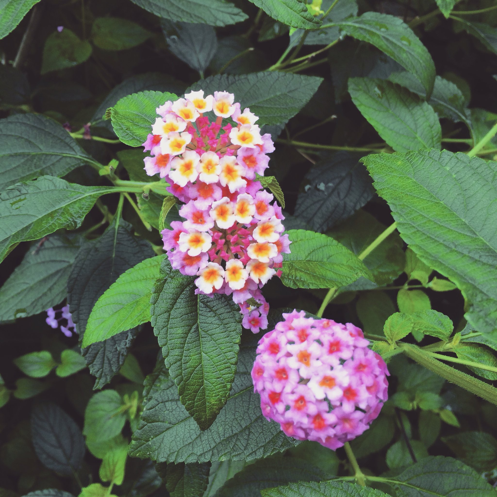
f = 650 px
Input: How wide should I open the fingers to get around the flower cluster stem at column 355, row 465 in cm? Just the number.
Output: 0.2
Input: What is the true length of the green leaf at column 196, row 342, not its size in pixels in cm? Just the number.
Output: 3.9
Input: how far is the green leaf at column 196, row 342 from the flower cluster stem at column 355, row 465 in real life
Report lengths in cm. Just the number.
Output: 6.4
